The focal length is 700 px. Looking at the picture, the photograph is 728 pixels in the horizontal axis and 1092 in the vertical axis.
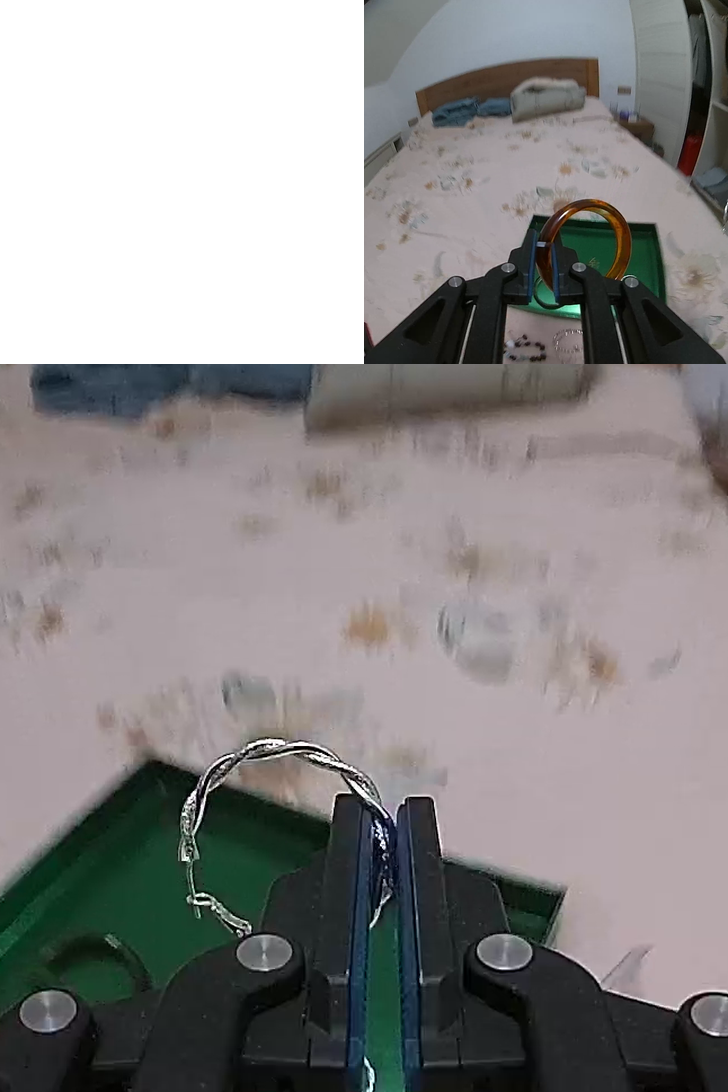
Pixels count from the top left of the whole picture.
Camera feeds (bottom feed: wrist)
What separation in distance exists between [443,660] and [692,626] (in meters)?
0.252

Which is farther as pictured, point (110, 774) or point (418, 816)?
point (110, 774)

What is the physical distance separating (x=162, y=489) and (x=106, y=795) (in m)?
0.741

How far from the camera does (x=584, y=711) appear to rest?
53.1 centimetres

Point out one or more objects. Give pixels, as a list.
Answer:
- dark ring (86, 959)
- twisted silver bracelet (255, 768)

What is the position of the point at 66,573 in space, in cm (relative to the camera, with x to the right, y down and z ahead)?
(-37.9, -18.6, 81.0)

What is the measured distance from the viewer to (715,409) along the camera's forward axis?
4.747 ft

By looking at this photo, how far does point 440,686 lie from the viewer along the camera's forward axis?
57.0cm

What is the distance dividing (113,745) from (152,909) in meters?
0.173

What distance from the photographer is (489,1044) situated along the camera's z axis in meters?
0.071

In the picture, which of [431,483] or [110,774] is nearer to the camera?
[110,774]

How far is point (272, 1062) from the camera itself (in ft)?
0.224

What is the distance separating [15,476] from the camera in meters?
1.227

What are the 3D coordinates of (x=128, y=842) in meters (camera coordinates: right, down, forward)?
(-0.162, 0.082, 0.457)

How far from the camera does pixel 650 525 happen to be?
2.654ft

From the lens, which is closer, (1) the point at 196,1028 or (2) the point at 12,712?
(1) the point at 196,1028

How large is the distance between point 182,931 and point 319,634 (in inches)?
13.27

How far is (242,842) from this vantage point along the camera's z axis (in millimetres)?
450
